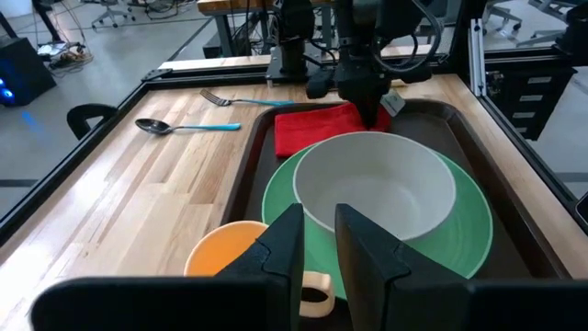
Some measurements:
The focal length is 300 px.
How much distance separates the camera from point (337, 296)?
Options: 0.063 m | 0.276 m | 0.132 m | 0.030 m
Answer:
0.276 m
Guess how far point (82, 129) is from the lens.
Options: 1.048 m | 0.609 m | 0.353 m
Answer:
0.609 m
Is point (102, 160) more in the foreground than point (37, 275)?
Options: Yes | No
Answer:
No
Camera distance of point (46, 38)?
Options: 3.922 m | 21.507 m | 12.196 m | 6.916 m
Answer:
3.922 m
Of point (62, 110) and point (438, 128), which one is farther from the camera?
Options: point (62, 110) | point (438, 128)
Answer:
point (62, 110)
